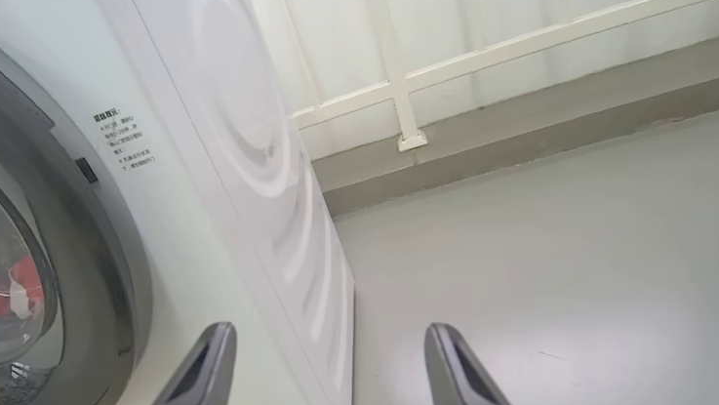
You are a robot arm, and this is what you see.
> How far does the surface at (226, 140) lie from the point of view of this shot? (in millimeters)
It's about 466 millimeters away.
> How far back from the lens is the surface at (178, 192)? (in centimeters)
The depth is 38.0 centimeters.
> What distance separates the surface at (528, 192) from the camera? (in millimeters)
The camera is 1059 millimeters from the surface at (528, 192).
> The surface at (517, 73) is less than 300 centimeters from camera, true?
yes
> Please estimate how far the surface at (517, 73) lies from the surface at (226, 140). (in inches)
I get 40.2 inches.
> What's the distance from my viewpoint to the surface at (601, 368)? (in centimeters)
That's 61.9 centimeters.
